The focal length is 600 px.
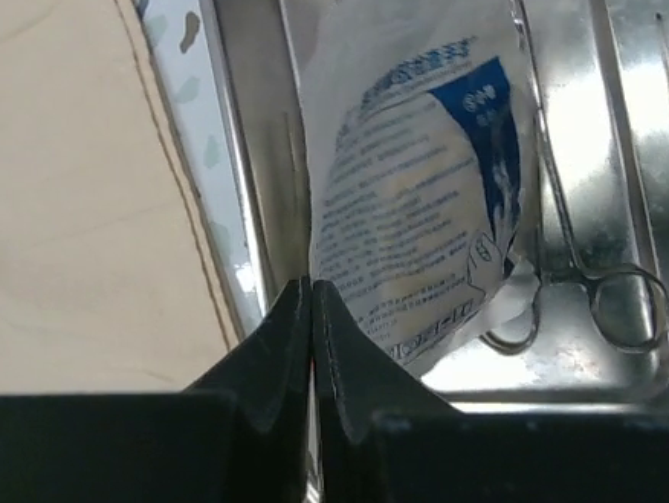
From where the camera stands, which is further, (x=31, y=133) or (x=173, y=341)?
(x=31, y=133)

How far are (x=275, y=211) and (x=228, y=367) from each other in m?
0.141

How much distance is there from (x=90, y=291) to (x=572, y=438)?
32.6 centimetres

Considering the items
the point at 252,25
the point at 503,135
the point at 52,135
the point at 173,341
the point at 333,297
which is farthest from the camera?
the point at 52,135

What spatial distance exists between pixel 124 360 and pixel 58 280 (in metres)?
0.063

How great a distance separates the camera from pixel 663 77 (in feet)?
0.610

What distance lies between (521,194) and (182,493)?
0.172m

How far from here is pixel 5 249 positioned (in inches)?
14.10

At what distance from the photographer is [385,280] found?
146 mm

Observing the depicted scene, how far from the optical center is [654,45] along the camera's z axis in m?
0.186

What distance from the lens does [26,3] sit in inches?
12.54

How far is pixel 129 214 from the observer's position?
0.995ft

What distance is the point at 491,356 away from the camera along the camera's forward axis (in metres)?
0.226

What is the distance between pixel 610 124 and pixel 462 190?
71 mm

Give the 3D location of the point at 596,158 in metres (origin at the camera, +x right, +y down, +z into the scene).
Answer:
(0.086, -0.031, 0.198)

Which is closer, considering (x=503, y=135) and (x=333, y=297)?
(x=333, y=297)

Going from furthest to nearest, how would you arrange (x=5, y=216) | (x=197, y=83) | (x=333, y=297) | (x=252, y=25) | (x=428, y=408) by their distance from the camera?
(x=5, y=216)
(x=197, y=83)
(x=252, y=25)
(x=333, y=297)
(x=428, y=408)

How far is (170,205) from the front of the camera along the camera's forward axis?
0.289m

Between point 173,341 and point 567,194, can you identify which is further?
point 173,341

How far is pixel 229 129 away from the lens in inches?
8.45

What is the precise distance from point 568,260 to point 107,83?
0.764 feet

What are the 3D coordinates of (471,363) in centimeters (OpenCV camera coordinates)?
(5.1, 4.2, 22.9)

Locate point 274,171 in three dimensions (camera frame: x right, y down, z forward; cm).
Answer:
(-2.3, -3.1, 23.0)
